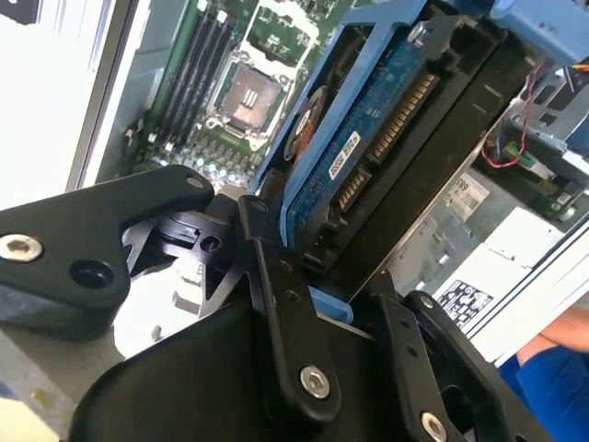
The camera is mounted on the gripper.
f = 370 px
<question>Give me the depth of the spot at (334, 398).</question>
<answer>Roughly 2.6 in</answer>
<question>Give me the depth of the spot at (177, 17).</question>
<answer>Roughly 13.9 in</answer>
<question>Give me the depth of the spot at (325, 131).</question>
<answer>Roughly 5.0 in</answer>
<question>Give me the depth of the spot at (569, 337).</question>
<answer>Roughly 29.4 in</answer>
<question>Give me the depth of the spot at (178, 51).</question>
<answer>Roughly 15.1 in</answer>
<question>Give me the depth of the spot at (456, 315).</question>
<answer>Roughly 14.7 in</answer>
